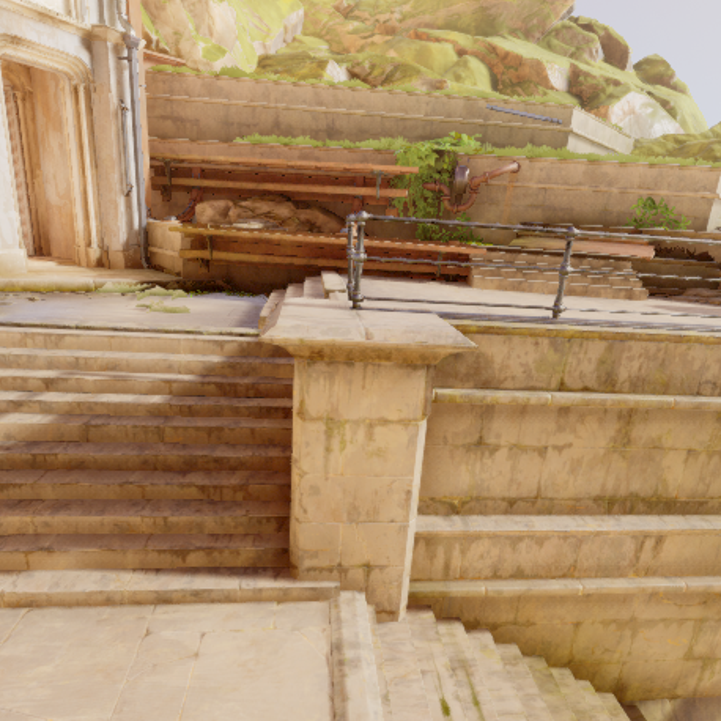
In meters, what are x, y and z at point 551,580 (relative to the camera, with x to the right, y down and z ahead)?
(2.11, 2.43, 5.42)

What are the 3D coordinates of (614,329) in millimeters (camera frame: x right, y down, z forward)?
(2507, -294, 4939)

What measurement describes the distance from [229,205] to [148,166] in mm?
1916

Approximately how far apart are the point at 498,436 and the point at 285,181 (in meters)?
9.40

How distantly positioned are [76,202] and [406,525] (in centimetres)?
1021

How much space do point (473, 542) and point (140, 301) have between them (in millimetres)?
6604

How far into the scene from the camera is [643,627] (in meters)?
5.76

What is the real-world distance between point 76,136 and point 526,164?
952 cm

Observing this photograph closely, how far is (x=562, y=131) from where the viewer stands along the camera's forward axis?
1306 cm

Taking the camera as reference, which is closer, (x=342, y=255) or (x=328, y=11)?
(x=342, y=255)

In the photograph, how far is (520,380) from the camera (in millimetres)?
5006

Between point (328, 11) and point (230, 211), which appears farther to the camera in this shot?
point (328, 11)

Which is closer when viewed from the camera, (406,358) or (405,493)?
(406,358)

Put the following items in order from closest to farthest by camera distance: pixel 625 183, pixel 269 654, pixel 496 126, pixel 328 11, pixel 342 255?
1. pixel 269 654
2. pixel 342 255
3. pixel 625 183
4. pixel 496 126
5. pixel 328 11

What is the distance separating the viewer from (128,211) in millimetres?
11043

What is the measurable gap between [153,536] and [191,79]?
11.9m

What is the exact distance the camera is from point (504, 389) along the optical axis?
5015 mm

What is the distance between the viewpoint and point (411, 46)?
20.1m

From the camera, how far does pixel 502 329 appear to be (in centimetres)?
482

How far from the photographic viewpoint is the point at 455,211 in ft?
38.2

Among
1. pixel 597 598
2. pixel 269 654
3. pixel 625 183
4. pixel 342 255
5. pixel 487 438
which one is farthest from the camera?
pixel 625 183

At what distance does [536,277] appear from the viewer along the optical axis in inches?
356

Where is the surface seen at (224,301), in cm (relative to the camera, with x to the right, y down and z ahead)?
(-244, -104, 917)
